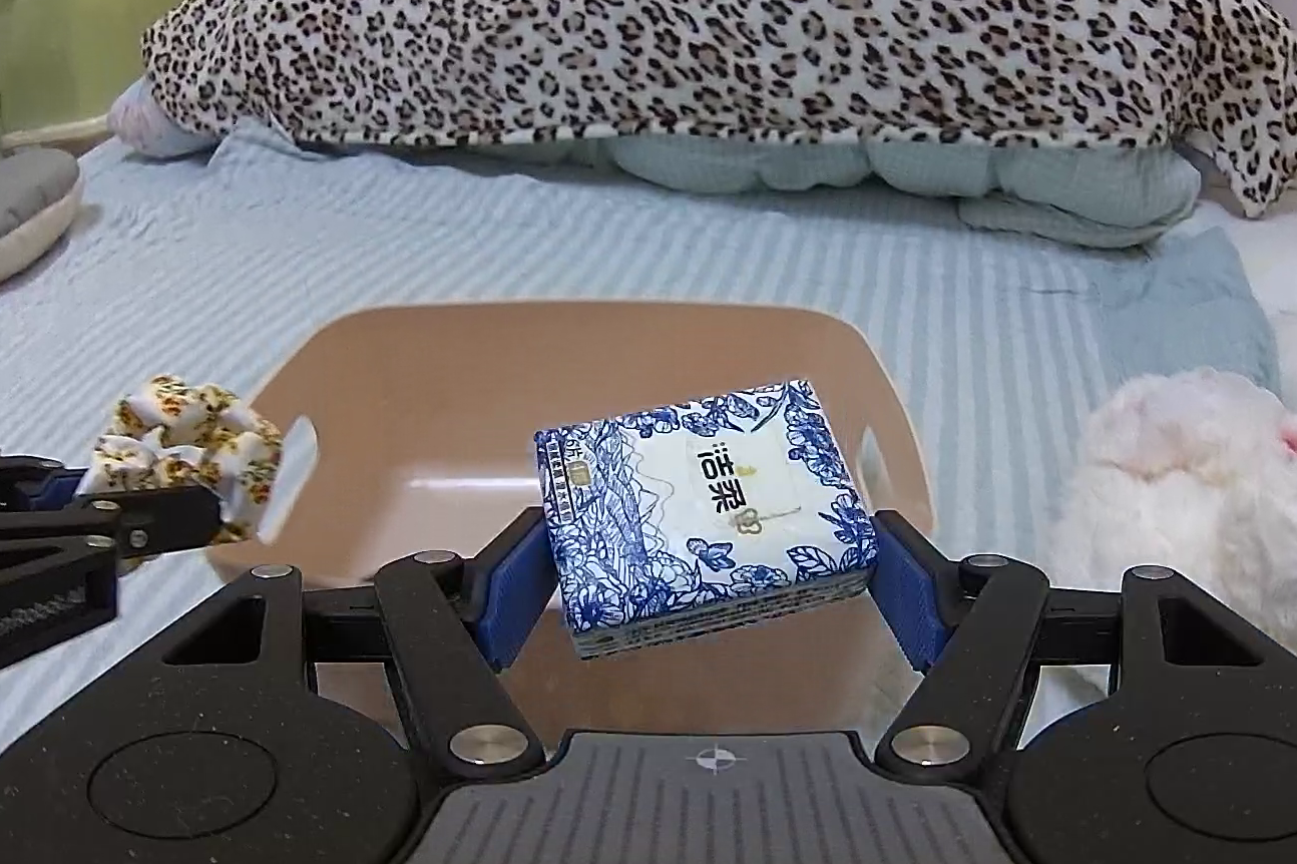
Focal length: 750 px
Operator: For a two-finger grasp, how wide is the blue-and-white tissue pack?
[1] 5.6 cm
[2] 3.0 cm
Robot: 1
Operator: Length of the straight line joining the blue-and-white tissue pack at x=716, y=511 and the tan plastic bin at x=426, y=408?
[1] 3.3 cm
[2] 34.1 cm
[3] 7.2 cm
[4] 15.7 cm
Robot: 2
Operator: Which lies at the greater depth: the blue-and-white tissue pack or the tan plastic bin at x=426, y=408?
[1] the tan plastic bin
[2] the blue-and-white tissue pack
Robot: 1
